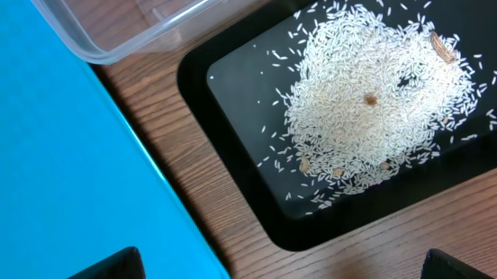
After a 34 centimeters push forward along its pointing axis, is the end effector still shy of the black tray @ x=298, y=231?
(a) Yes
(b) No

b

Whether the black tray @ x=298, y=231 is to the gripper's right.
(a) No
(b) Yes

b

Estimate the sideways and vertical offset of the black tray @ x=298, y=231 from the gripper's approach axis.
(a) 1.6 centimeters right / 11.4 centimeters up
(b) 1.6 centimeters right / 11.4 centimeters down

b

